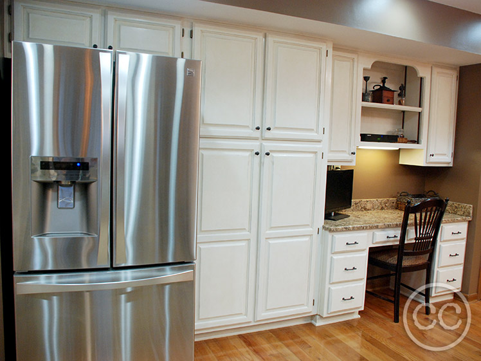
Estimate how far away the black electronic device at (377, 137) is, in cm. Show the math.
Edges: (360, 137), (397, 139)
Real size ≈ 31.5 cm
Apparent size = √((397 − 360)² + (139 − 137)²) = 37 px
Focal length ≈ 390 px
Distance = focal length × real size ÷ apparent size = 390 × 31.5 ÷ 37 = 332.0 cm
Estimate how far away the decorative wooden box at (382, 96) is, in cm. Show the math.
Edges: (372, 95), (394, 97)
Real size ≈ 19.5 cm
Apparent size = √((394 − 372)² + (97 − 95)²) = 22 px
Distance = focal length × real size ÷ apparent size = 390 × 19.5 ÷ 22 = 345.7 cm
